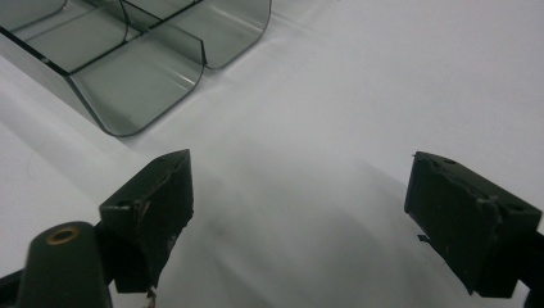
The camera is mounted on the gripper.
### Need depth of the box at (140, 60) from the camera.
0.161 m.

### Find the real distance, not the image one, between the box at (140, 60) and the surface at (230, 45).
0.054 m.

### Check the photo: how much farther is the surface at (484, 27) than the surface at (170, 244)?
0.133 m.

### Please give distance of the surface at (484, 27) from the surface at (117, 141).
0.265 m.

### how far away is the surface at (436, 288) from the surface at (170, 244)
0.098 m.

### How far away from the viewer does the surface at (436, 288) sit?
0.104 m.

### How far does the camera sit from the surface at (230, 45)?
0.175 m.

